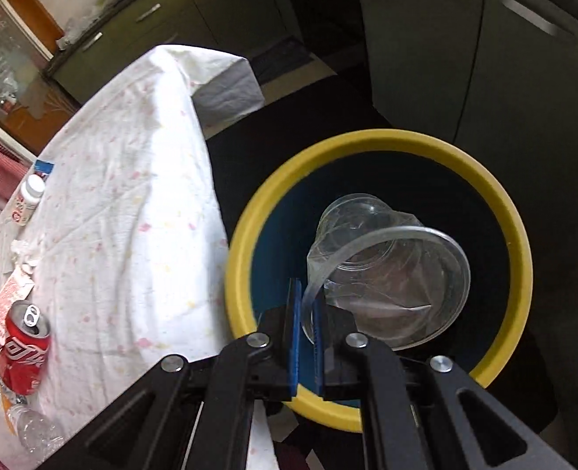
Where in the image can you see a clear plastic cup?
(378, 267)

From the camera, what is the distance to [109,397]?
0.152 meters

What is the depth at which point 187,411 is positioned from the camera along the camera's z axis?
0.063 m

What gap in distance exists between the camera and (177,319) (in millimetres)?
169

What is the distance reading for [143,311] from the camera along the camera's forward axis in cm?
16.3

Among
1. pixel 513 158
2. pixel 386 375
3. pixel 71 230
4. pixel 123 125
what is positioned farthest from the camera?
pixel 513 158

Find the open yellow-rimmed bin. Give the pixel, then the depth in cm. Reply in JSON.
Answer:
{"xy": [264, 214], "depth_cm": 22.3}

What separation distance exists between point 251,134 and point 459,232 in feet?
3.514

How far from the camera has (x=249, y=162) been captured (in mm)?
1080

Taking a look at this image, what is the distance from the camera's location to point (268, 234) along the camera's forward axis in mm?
231

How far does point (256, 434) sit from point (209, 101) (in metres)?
0.488

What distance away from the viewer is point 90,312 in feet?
0.604

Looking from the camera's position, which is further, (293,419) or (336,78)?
(336,78)

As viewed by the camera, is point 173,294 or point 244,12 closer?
point 173,294

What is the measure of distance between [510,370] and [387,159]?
792 mm

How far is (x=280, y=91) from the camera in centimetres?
119.9

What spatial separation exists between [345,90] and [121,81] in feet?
3.297

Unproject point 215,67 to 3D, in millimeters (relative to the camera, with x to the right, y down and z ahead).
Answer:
(-122, -263, 360)

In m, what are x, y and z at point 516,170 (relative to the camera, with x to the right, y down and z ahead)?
(0.444, -0.120, 0.382)
